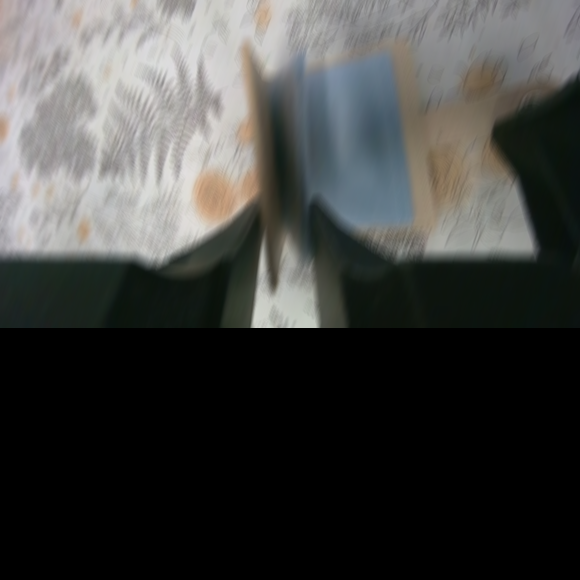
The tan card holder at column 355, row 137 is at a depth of 17.3 cm.
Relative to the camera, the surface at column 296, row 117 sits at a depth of 13.1 cm.
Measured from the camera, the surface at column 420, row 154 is 15.9 cm away.
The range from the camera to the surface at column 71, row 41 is 28.2 cm.
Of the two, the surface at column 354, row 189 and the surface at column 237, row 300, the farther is the surface at column 354, row 189.
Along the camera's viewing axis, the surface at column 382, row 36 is 16.3 cm out.
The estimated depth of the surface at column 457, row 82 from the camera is 14.9 cm.
